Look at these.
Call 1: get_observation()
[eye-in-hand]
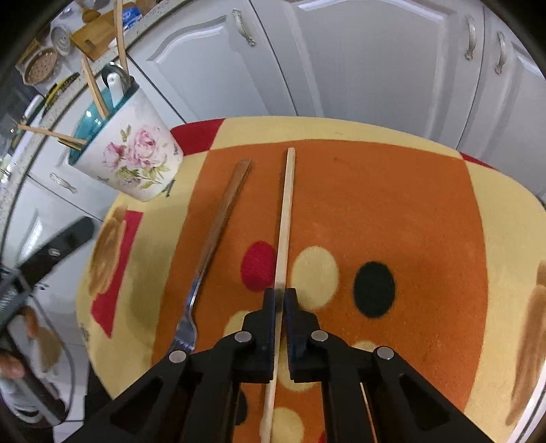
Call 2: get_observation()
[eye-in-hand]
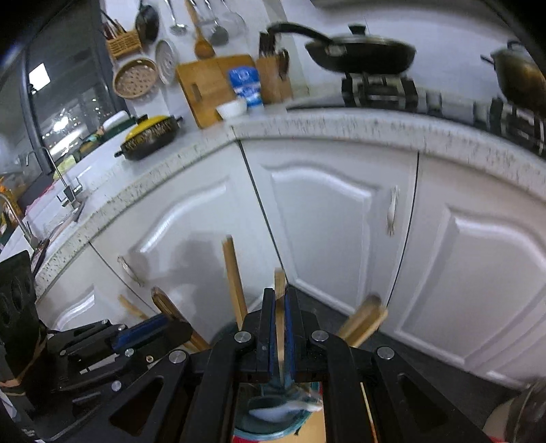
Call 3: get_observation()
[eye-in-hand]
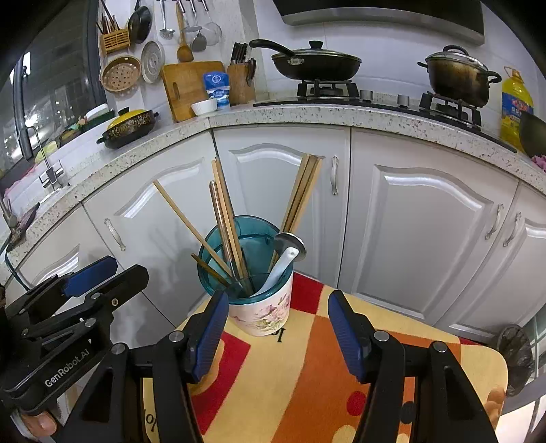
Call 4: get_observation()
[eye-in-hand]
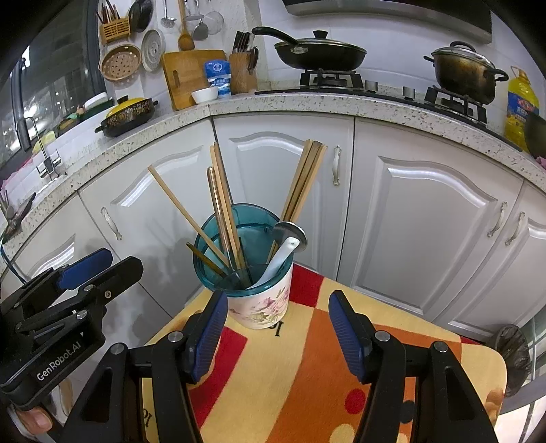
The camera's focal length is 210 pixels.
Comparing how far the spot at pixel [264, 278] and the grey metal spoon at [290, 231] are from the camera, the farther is the spot at pixel [264, 278].
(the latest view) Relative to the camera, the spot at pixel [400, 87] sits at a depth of 598 mm.
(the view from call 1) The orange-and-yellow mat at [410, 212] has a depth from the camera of 124 mm.
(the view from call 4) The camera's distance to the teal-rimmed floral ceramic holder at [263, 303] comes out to 228 mm.
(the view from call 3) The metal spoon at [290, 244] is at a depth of 225 mm.
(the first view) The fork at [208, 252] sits 161 mm from the camera.
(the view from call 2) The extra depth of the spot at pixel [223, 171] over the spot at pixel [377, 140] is 265 mm.
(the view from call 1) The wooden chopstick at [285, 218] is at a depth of 150 mm.
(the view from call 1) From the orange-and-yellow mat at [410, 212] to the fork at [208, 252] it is 154 mm.
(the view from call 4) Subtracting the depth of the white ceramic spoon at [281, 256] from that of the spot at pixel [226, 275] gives 48 mm.
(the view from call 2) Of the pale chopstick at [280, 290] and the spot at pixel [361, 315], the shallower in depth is the spot at pixel [361, 315].
